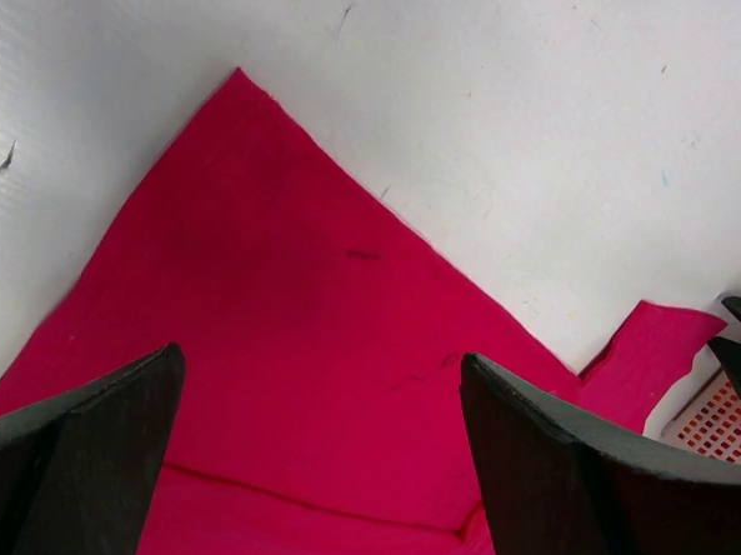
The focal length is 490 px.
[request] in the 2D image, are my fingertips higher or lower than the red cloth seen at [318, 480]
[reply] Higher
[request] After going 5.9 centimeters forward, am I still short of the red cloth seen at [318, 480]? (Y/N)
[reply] N
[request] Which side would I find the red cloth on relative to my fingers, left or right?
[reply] Left
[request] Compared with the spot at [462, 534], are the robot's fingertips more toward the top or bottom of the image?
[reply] Top
